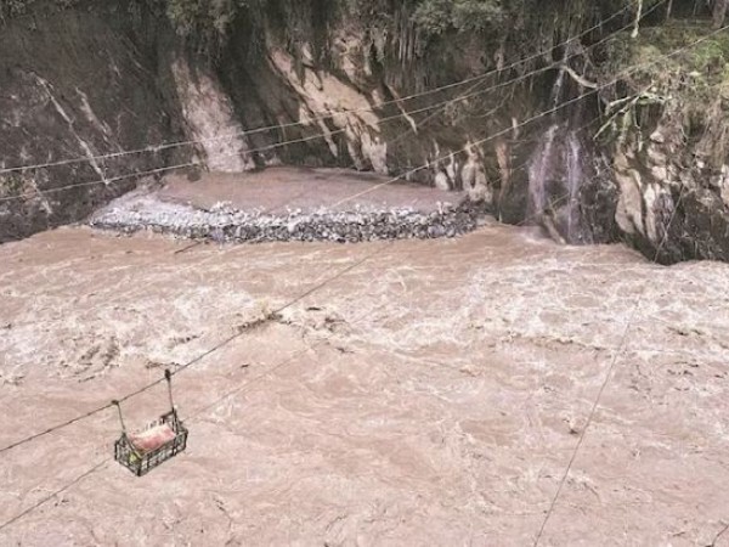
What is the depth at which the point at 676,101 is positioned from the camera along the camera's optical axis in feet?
30.3

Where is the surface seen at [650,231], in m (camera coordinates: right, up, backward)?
(3.99, 0.59, -9.81)

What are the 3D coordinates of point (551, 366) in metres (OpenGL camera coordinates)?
(2.14, -1.07, -7.98)

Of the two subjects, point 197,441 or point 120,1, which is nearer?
point 197,441

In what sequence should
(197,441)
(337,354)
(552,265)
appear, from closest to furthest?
(197,441), (337,354), (552,265)

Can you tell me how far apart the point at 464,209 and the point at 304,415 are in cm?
547

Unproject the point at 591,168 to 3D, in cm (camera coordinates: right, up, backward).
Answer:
(333, 155, -1027)

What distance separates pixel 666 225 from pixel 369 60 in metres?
5.24

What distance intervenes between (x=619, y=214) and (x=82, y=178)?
9.29m

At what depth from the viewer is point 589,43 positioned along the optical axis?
10.1 metres

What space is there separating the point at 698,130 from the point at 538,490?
554cm

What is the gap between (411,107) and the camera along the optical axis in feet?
38.0

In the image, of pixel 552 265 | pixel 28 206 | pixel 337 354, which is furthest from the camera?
pixel 28 206

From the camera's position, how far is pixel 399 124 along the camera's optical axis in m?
12.0

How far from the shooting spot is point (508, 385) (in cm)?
769

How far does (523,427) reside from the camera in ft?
23.3

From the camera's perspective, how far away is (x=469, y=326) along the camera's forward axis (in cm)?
863

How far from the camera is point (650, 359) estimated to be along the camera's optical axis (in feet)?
26.2

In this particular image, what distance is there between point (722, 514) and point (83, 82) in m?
11.8

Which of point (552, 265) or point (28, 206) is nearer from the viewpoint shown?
point (552, 265)

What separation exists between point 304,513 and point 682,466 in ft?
11.9

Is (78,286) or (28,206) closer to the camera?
(78,286)

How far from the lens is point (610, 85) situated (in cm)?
970
